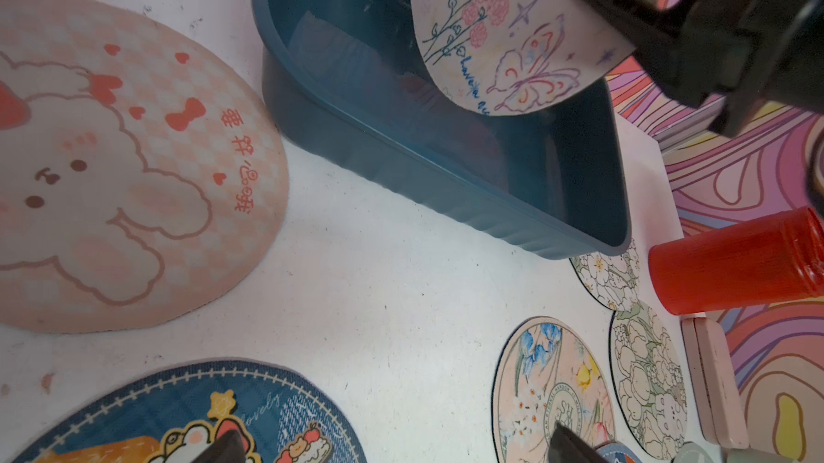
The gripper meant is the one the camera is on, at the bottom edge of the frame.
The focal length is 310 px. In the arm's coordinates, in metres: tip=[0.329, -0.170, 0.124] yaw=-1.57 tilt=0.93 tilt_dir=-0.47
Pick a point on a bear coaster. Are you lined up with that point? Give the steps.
Bear coaster: pixel (164, 460)
Going straight down, the gripper lands at: (299, 417)
Offset right in the image ~ -0.062 m
Offset up in the image ~ -0.015 m
Image right, in the arm's axes = (cos(yaw), sin(yaw)) = (cos(-1.57), sin(-1.57)) = (0.001, -1.000)
Image up, in the arm's axes = (-sin(yaw), cos(yaw)) = (1.000, 0.001)
Move = offset right * image right + offset up * image up = -0.062 * (0.001, -1.000) + (-0.015) * (1.000, 0.001) = (-0.015, 0.062) m
Target = tip + move = (0.329, -0.170) + (-0.015, 0.062) = (0.314, -0.108) m
Length of the move = sqrt((-0.015)**2 + 0.062**2) = 0.064 m
Lined up (within 0.02 m)? 0.064 >= 0.02, so no
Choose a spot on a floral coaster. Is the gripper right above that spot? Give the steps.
Floral coaster: pixel (553, 407)
Going straight down, the gripper lands at: (299, 417)
Offset right in the image ~ 0.236 m
Offset up in the image ~ -0.004 m
Image right, in the arm's axes = (cos(yaw), sin(yaw)) = (cos(-1.57), sin(-1.57)) = (0.001, -1.000)
Image up, in the arm's axes = (-sin(yaw), cos(yaw)) = (1.000, 0.001)
Move = offset right * image right + offset up * image up = 0.236 * (0.001, -1.000) + (-0.004) * (1.000, 0.001) = (-0.004, -0.236) m
Target = tip + move = (0.329, -0.170) + (-0.004, -0.236) = (0.325, -0.406) m
Length of the move = sqrt((-0.004)**2 + (-0.236)**2) = 0.236 m
Lined up (within 0.02 m)? 0.236 >= 0.02, so no
